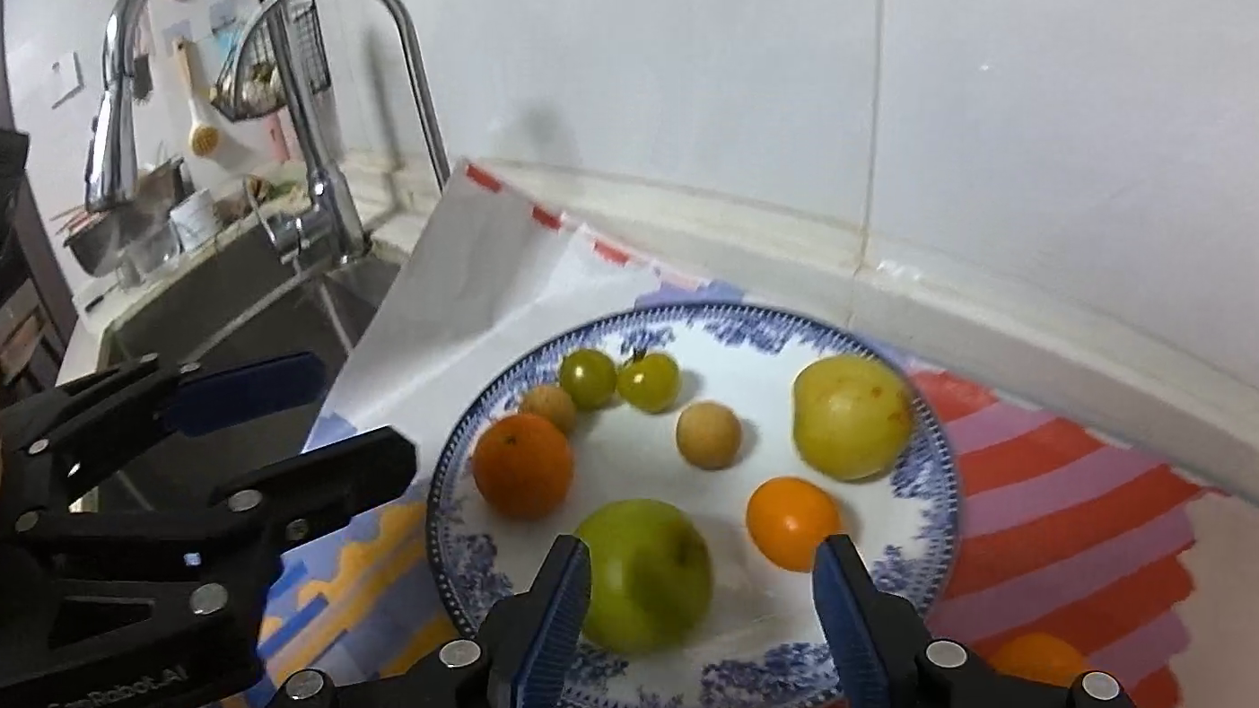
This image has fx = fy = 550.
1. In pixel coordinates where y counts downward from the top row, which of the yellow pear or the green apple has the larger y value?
the green apple
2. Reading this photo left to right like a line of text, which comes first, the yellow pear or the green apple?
the green apple
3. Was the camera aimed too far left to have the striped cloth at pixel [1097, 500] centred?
yes
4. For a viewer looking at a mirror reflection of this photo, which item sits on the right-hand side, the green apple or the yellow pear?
the green apple
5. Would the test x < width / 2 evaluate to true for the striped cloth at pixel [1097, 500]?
no
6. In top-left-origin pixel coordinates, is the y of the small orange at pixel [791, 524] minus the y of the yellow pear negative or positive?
positive
